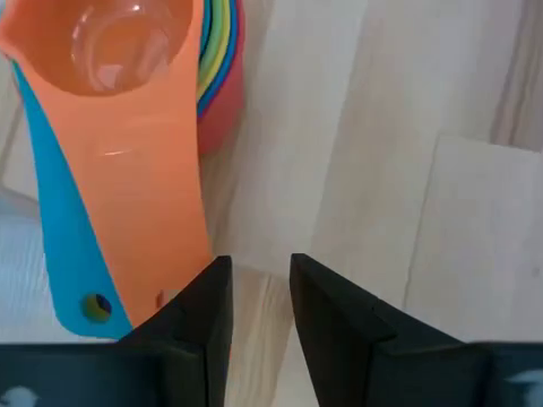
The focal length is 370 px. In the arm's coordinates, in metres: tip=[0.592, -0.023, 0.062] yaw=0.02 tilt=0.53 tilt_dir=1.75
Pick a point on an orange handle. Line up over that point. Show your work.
Orange handle: pixel (183, 266)
Going straight down, the gripper lands at: (260, 270)
Gap right in the image ~ -0.022 m
Gap up in the image ~ 0.000 m
Image right, in the arm's axes = (cos(yaw), sin(yaw)) = (cos(0.02), sin(0.02)) = (1.000, 0.020)
Image up, in the arm's axes = (-sin(yaw), cos(yaw)) = (-0.020, 1.000)
Move = gap right * image right + gap up * image up = -0.022 * (1.000, 0.020) + 0.000 * (-0.020, 1.000) = (-0.022, 0.000) m
Goal = tip + move = (0.592, -0.023) + (-0.022, 0.000) = (0.570, -0.023) m
Length of the move = sqrt((-0.022)**2 + 0.000**2) = 0.022 m
Lined up before moving (within 0.02 m)? 0.022 >= 0.02, so no
